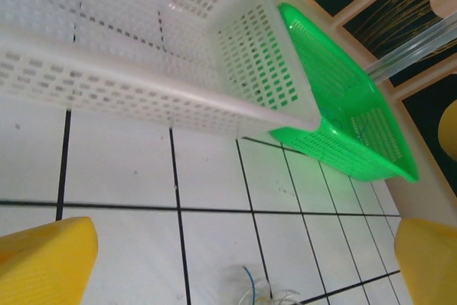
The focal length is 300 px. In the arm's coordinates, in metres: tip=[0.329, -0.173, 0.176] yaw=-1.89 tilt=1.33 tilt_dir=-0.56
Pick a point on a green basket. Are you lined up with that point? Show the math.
Green basket: at (346, 136)
Spot straight below the gripper: below the image
Gap right in the image ≈ 0.239 m
Gap up in the image ≈ 0.220 m
Image right, in the arm's axes = (cos(yaw), sin(yaw)) = (cos(-1.89), sin(-1.89)) = (-0.314, -0.949)
Image up, in the arm's axes = (-sin(yaw), cos(yaw)) = (0.949, -0.314)
Move = gap right × image right + gap up × image up = 0.239 × (-0.314, -0.949) + 0.220 × (0.949, -0.314) = (0.134, -0.296) m
Target = tip + move = (0.329, -0.173) + (0.134, -0.296) = (0.463, -0.469) m
Distance to move = √(0.134² + (-0.296)²) = 0.325 m
Lined up (within 0.02 m)? 0.325 ≥ 0.02, so no
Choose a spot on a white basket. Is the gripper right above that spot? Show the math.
White basket: at (148, 28)
Spot straight below the gripper: below the image
Gap right in the image ≈ -0.018 m
Gap up in the image ≈ 0.300 m
Image right, in the arm's axes = (cos(yaw), sin(yaw)) = (cos(-1.89), sin(-1.89)) = (-0.314, -0.949)
Image up, in the arm's axes = (-sin(yaw), cos(yaw)) = (0.949, -0.314)
Move = gap right × image right + gap up × image up = -0.018 × (-0.314, -0.949) + 0.300 × (0.949, -0.314) = (0.290, -0.077) m
Target = tip + move = (0.329, -0.173) + (0.290, -0.077) = (0.619, -0.250) m
Distance to move = √(0.290² + (-0.077)²) = 0.300 m
Lined up (within 0.02 m)? 0.300 ≥ 0.02, so no
